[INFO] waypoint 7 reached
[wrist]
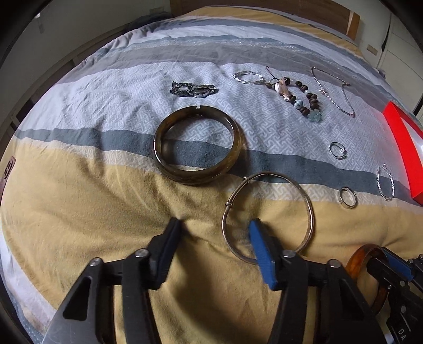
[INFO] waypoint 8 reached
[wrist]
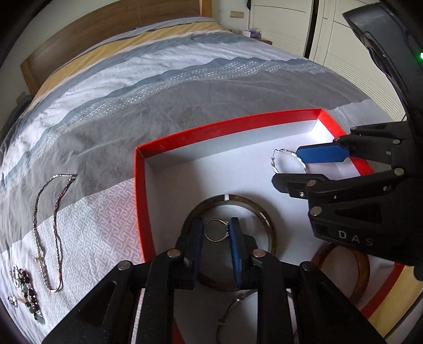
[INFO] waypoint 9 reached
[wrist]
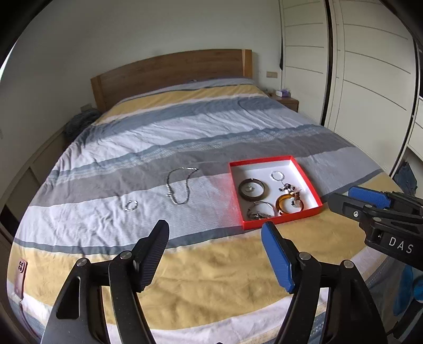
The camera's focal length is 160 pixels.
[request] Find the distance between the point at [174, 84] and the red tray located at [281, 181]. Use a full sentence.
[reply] A straight line from the point at [174, 84] to the red tray located at [281, 181] would be 161 cm long.
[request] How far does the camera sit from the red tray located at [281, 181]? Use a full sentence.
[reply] Relative to the camera, the red tray located at [281, 181] sits at a depth of 45 cm.
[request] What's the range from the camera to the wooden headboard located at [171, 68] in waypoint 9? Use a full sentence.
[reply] The camera is separated from the wooden headboard located at [171, 68] in waypoint 9 by 139 cm.
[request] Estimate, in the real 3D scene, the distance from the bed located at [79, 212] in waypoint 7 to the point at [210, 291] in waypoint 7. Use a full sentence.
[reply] A string stretched from the bed located at [79, 212] in waypoint 7 to the point at [210, 291] in waypoint 7 would measure 12 cm.
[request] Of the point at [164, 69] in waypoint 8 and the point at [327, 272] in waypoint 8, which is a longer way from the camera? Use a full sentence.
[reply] Between the point at [327, 272] in waypoint 8 and the point at [164, 69] in waypoint 8, the one that lies farther from the camera is the point at [164, 69] in waypoint 8.
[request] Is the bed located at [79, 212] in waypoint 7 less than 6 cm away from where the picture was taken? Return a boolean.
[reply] False
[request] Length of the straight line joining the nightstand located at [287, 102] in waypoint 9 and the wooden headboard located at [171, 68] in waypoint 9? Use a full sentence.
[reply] A straight line from the nightstand located at [287, 102] in waypoint 9 to the wooden headboard located at [171, 68] in waypoint 9 would be 134 cm long.
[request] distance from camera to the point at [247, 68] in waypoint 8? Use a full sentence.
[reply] The point at [247, 68] in waypoint 8 is at a depth of 28 cm.
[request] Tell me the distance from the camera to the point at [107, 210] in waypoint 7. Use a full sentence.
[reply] The point at [107, 210] in waypoint 7 appears at a camera distance of 10 cm.
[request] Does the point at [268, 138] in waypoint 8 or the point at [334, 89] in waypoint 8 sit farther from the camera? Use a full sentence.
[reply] Between the point at [268, 138] in waypoint 8 and the point at [334, 89] in waypoint 8, the one lying at greater depth is the point at [334, 89] in waypoint 8.
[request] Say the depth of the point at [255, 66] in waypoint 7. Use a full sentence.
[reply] Relative to the camera, the point at [255, 66] in waypoint 7 sits at a depth of 20 cm.
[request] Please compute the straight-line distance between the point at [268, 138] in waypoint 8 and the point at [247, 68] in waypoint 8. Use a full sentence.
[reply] In the real scene, the point at [268, 138] in waypoint 8 and the point at [247, 68] in waypoint 8 are separated by 23 cm, point to point.
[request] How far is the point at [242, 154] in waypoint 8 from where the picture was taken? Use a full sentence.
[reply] The camera is separated from the point at [242, 154] in waypoint 8 by 15 cm.
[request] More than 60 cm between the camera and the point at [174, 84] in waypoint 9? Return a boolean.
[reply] True
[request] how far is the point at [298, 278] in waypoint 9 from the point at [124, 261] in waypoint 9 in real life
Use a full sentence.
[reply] As the crow flies, the point at [124, 261] in waypoint 9 to the point at [298, 278] in waypoint 9 is 9 cm.
